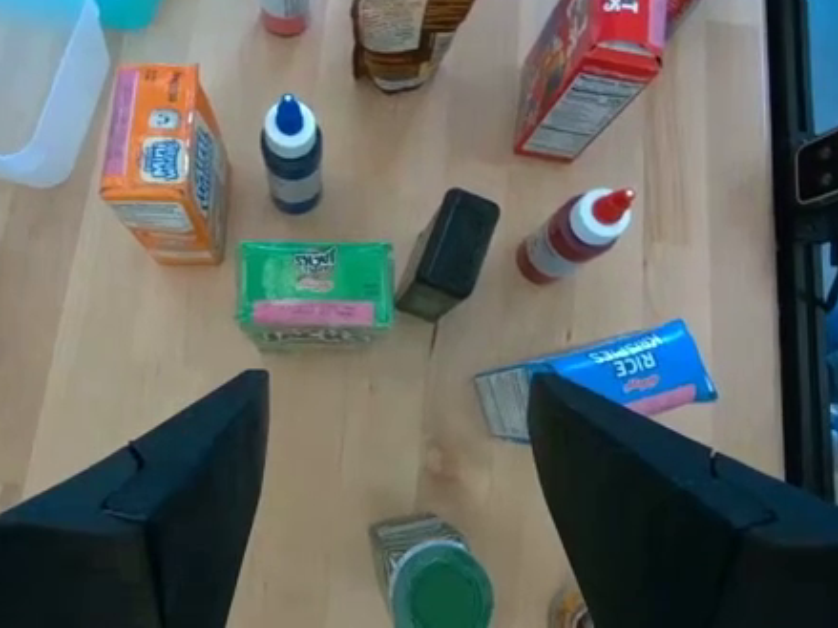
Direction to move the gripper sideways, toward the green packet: left.
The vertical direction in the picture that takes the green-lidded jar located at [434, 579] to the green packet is up.
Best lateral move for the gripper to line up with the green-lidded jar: right.
